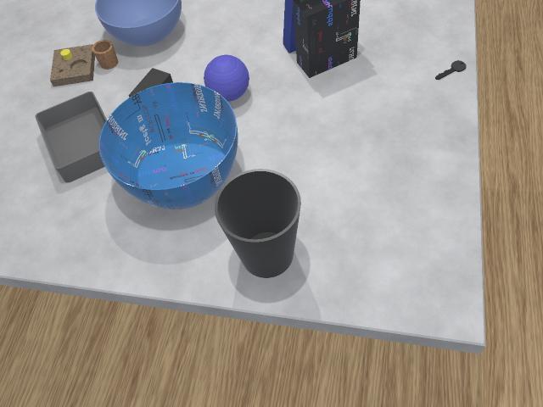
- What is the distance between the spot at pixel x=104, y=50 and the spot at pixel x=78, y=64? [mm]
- 47 millimeters
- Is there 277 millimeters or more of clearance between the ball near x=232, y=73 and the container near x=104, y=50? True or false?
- False
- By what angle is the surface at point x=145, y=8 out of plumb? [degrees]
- 44°
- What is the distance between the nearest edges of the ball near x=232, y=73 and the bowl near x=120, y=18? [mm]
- 108 millimeters
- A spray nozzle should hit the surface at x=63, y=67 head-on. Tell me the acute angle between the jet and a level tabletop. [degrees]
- 87°
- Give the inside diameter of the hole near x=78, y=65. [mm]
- 26 millimeters
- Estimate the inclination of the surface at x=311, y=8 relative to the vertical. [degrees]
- 90°
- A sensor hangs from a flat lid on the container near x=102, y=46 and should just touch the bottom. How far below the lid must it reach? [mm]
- 27 millimeters
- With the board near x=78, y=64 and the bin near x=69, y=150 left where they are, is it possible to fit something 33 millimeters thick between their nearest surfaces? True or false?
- True
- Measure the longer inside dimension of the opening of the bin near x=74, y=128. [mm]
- 110 millimeters
